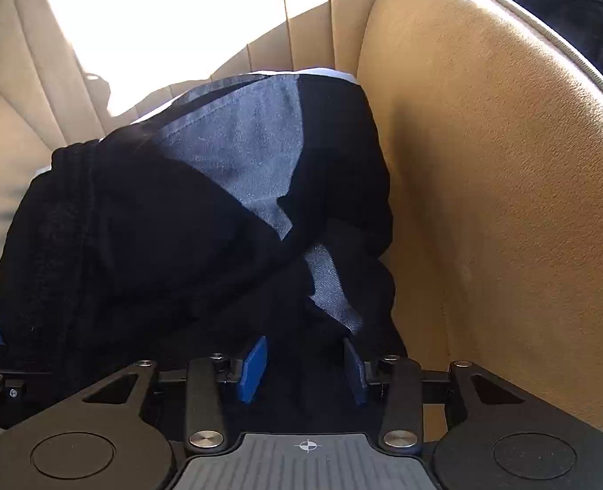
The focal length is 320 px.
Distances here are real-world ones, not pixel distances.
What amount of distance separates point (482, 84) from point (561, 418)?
17.7 centimetres

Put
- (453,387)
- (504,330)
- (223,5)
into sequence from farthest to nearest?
(223,5) → (504,330) → (453,387)

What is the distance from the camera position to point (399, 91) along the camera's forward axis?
9.49 inches

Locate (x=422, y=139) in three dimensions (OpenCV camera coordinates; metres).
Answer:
(0.087, -0.078, 0.220)

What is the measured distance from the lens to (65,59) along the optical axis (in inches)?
12.59

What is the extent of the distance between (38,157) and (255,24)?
1.126ft

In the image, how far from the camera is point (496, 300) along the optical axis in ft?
0.526

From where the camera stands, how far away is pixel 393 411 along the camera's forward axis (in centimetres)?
6.6

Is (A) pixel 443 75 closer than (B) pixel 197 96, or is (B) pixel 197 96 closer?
(A) pixel 443 75

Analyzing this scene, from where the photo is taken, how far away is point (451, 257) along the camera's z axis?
0.652 ft

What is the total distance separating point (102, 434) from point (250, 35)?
17.02 inches

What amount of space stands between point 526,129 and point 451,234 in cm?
8.6

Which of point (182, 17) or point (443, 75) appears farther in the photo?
point (182, 17)

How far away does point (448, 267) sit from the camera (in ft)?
0.661

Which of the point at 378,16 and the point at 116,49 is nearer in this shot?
the point at 378,16

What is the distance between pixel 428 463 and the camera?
4.7 centimetres

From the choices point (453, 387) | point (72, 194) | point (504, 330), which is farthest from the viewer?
point (72, 194)

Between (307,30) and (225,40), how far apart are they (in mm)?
107

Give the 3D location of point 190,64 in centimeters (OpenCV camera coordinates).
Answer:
(-15.0, -24.9, 38.7)

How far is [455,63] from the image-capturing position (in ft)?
0.572

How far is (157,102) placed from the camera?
42.7cm

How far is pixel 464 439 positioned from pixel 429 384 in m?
0.035

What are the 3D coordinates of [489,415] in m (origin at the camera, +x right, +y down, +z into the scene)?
(0.041, 0.036, 0.056)
